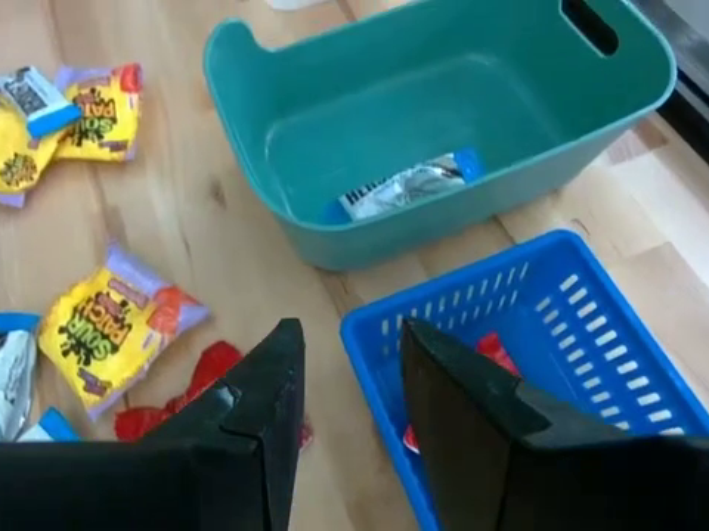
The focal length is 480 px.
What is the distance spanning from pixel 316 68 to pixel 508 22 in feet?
0.408

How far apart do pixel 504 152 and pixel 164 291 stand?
21.4 cm

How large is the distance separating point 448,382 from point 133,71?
12.77 inches

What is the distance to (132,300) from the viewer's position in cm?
25.0

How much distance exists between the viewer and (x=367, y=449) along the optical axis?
232 mm

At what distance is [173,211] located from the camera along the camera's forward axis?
0.289m

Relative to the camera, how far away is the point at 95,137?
0.298 meters

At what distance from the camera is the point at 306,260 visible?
0.261 m

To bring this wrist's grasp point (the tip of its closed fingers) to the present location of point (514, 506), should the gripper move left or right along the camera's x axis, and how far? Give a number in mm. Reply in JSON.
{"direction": "right", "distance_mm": 18}

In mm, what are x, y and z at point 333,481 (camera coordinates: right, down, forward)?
(-11, 102, 226)

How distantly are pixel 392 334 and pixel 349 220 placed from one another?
0.075 m

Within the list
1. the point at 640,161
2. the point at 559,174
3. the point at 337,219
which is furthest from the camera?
the point at 640,161

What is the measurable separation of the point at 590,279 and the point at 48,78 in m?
0.381

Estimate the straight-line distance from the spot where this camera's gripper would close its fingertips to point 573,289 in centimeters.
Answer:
14.8

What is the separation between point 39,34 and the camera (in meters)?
0.360

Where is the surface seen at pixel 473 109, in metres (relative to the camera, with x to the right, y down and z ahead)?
(0.075, -0.100, 0.313)

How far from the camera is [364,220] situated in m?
0.193

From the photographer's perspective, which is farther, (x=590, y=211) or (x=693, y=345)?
(x=590, y=211)

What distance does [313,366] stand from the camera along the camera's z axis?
0.249 m

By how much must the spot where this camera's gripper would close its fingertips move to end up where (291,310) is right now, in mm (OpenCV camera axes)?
(-37, 6, 152)

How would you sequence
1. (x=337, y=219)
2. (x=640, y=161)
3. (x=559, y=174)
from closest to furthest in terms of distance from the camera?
(x=559, y=174), (x=337, y=219), (x=640, y=161)

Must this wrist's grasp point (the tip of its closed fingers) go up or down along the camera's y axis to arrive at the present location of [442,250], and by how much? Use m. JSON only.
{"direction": "up", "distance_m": 0.027}

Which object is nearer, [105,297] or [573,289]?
[573,289]

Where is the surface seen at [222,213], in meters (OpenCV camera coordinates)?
(-0.081, -0.032, 0.288)

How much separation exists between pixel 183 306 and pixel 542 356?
18.6cm

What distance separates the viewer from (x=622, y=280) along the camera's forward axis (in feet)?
0.877
